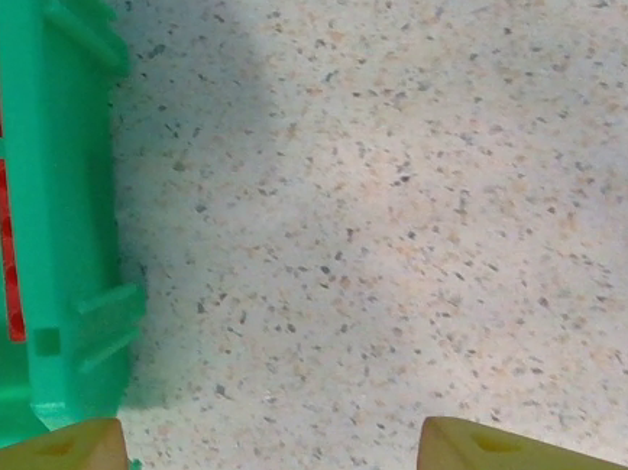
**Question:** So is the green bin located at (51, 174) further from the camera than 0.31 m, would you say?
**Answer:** No

